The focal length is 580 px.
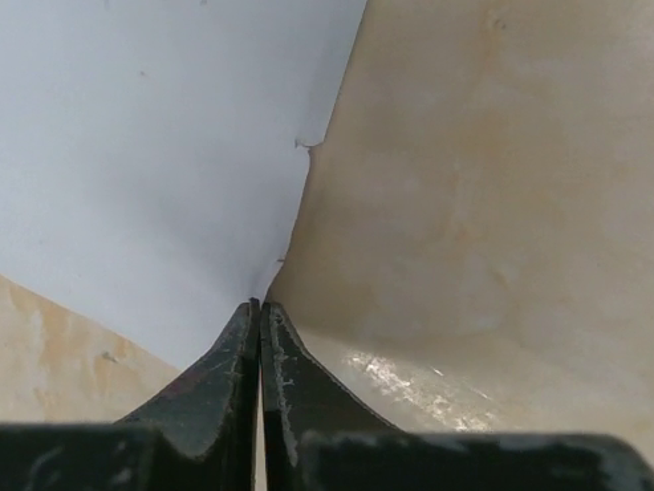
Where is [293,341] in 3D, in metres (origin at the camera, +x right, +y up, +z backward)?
(-0.007, -0.019, -0.113)

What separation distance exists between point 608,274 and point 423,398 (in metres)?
0.052

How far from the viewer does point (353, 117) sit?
0.127 meters

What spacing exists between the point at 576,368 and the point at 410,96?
0.225ft

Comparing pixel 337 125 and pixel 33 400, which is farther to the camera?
pixel 33 400

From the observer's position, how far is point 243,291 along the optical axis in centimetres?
15.2

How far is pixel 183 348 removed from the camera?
0.544 feet

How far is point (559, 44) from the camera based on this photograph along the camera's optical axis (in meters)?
0.109

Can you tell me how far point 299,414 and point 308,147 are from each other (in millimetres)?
71

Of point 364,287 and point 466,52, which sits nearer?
point 466,52

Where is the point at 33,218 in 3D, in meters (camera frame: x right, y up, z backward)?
(-0.091, 0.008, -0.170)

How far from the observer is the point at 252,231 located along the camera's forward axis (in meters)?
0.145

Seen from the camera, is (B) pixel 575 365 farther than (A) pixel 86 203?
No

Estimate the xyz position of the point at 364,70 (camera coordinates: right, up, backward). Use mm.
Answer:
(8, 37, -123)

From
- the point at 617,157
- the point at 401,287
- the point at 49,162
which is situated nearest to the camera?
the point at 617,157

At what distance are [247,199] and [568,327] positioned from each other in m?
0.078

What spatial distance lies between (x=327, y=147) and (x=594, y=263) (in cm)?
6.1

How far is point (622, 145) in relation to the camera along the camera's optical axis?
0.367 ft

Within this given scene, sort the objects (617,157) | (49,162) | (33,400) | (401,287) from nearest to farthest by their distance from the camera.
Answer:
(617,157)
(401,287)
(49,162)
(33,400)

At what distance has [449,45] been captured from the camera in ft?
0.379

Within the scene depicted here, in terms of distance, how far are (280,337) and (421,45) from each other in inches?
2.57

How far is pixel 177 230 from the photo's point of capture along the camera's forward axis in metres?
0.153

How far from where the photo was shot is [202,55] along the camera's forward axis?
134 mm
